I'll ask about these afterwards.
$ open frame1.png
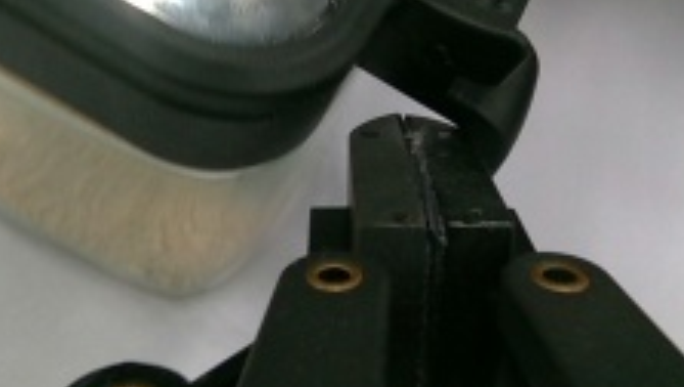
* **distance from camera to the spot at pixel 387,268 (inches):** 3.2
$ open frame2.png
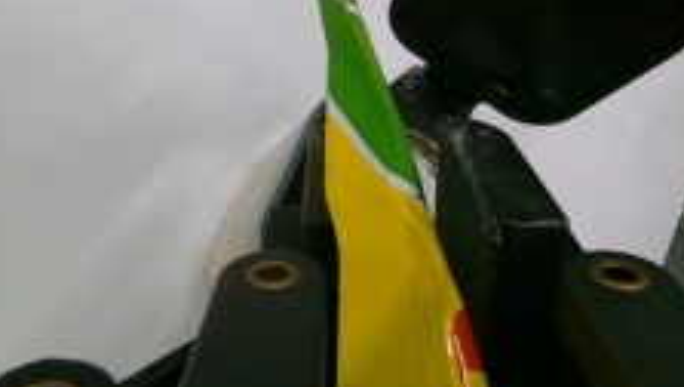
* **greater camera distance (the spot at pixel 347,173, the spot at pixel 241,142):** spot at pixel 241,142
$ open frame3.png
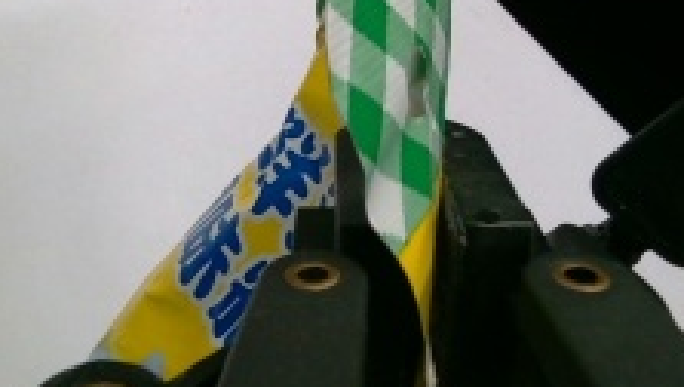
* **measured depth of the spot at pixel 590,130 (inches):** 21.2
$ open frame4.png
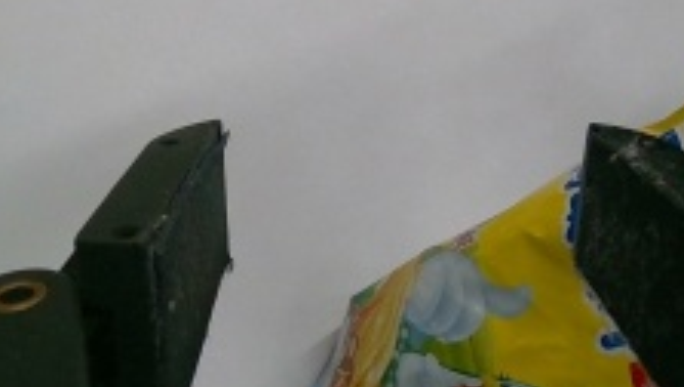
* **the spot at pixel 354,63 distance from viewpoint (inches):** 12.8
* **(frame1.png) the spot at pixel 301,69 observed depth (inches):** 3.1
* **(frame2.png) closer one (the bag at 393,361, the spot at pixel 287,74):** bag at 393,361
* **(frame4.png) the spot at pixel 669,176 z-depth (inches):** 3.4
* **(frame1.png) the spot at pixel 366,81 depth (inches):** 7.2
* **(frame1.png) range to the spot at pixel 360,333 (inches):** 2.6
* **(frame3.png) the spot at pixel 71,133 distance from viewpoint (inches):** 11.1
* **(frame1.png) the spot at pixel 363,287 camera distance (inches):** 2.9
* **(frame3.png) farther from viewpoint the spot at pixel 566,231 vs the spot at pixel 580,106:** spot at pixel 580,106
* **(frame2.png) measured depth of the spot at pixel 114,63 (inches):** 10.6
